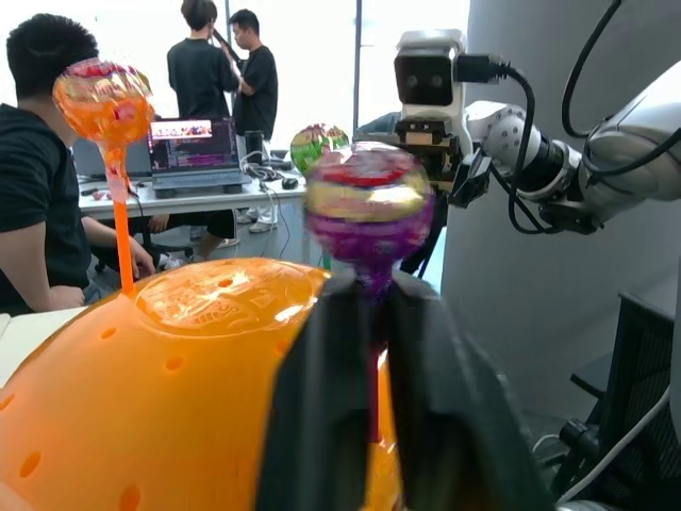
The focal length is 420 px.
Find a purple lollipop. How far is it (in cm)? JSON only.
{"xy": [369, 196], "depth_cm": 8.6}
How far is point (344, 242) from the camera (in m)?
0.09
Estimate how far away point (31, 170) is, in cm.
85.3
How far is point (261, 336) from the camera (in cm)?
12.5
